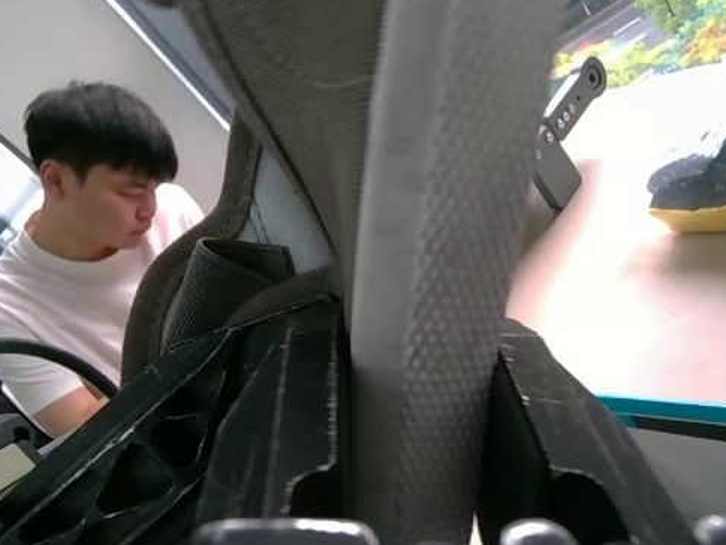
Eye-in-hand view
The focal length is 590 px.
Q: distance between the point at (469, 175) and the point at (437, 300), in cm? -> 1.5
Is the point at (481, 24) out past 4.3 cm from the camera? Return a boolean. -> true
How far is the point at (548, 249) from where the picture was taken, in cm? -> 55.2
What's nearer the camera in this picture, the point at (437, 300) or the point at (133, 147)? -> point at (437, 300)
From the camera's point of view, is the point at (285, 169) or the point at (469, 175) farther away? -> point at (285, 169)
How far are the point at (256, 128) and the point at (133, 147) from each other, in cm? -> 77.4
